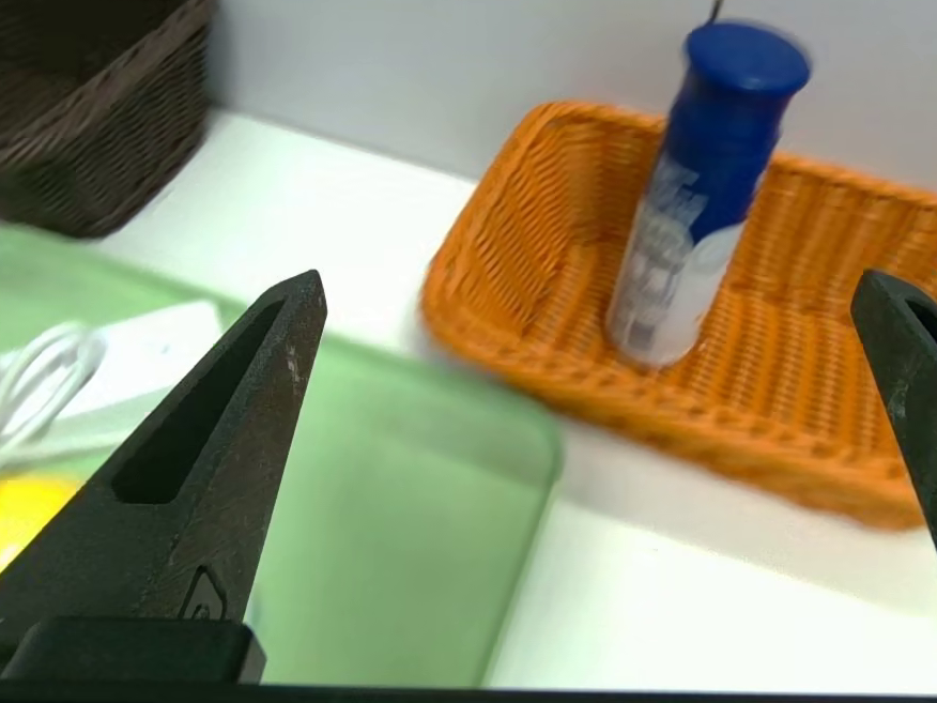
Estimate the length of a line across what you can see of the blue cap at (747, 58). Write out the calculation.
Real size ≈ 4.6 cm
Endpoints: (685, 47), (809, 70)
Apparent size = √((809 − 685)² + (70 − 47)²) = 126 px
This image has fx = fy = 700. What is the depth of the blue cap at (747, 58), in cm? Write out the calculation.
Depth = focal length × real size / apparent size = 700 × 4.6 / 126 = 25.6 cm
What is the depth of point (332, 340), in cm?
38.7
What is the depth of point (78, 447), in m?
0.325
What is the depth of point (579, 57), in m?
0.401
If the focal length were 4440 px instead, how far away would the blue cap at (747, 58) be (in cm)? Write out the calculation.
Depth = focal length × real size / apparent size = 4440 × 4.6 / 126 = 162.1 cm
